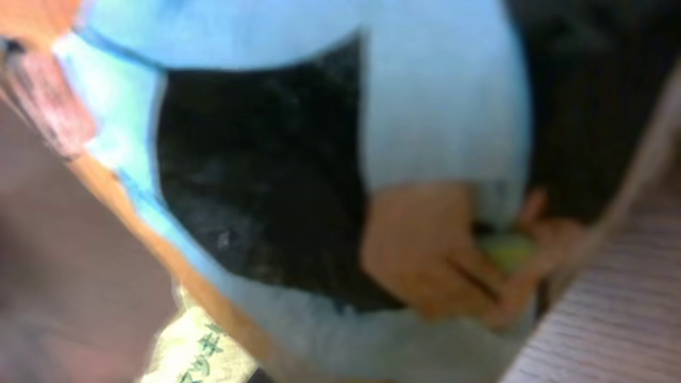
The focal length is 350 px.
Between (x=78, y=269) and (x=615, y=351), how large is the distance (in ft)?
0.831

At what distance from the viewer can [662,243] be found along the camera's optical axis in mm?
75

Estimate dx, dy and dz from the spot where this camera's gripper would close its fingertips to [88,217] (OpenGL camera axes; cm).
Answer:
(-12.8, 2.1, -8.1)

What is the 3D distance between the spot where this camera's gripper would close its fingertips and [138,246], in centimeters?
11.8

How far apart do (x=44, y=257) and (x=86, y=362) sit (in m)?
0.093

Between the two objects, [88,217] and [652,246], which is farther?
[88,217]

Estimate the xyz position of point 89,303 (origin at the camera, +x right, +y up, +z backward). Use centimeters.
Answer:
(-15.5, -7.1, -21.4)

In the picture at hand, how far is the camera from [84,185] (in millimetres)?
166

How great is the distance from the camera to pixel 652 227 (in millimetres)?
75

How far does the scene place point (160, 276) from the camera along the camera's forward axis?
16.7 cm

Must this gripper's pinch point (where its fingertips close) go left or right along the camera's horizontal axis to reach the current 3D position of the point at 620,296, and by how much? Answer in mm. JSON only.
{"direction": "right", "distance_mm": 69}

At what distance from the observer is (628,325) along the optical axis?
8.4 centimetres

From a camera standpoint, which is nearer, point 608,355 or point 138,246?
point 608,355

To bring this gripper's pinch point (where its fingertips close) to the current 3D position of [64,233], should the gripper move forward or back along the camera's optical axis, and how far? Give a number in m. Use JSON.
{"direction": "forward", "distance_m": 0.099}

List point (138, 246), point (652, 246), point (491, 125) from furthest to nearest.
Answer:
1. point (138, 246)
2. point (652, 246)
3. point (491, 125)

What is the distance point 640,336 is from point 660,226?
0.099ft

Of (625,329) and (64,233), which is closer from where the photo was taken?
(625,329)

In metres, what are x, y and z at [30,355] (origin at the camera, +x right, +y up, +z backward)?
(-0.276, -0.149, -0.308)

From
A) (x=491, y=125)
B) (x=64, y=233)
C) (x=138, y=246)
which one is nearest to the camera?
(x=491, y=125)

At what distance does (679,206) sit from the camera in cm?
7.1

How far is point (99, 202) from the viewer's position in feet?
0.546

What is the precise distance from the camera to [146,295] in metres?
0.179

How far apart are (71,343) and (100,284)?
0.330ft

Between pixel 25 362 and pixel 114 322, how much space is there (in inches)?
8.22

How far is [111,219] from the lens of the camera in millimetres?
167

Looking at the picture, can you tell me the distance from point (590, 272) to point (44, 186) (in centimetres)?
24.2

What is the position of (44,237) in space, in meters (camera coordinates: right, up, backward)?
(-0.178, -0.029, -0.207)
